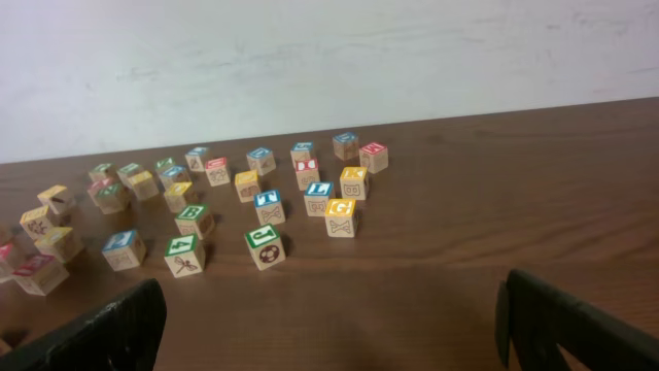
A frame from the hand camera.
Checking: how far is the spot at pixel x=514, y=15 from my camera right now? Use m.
0.502 meters.
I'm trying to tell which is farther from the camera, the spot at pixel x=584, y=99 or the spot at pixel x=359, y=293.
The spot at pixel x=584, y=99.
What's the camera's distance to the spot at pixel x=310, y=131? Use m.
0.627 meters.
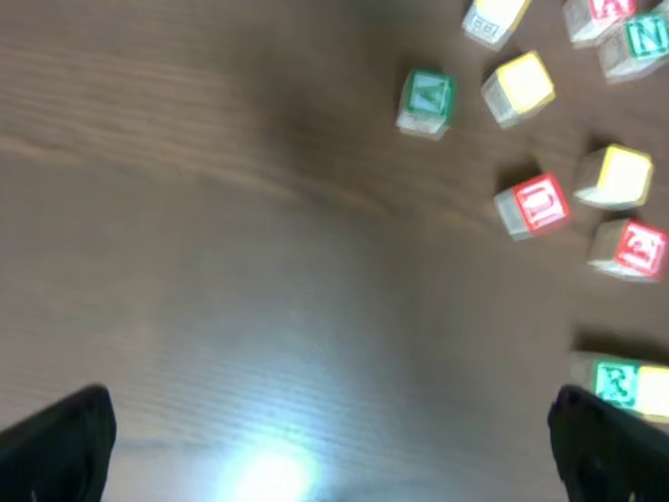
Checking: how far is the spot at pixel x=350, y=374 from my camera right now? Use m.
0.316 meters.
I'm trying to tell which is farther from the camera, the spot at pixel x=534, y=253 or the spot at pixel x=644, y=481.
The spot at pixel x=534, y=253.
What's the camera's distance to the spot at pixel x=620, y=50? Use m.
0.312 meters.
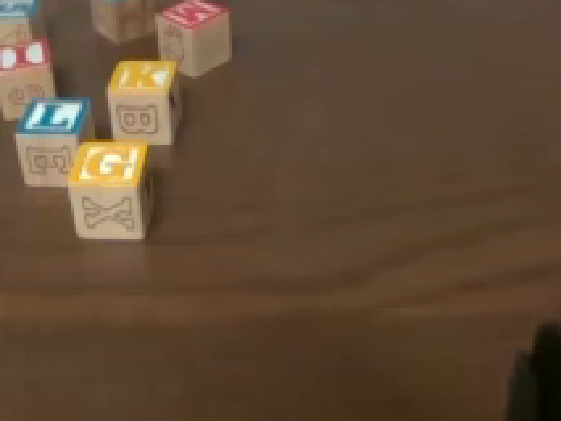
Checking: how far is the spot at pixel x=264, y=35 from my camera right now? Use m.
0.493 meters.
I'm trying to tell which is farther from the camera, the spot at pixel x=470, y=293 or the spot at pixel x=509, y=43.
The spot at pixel x=509, y=43.
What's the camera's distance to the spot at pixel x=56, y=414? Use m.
0.291 meters.
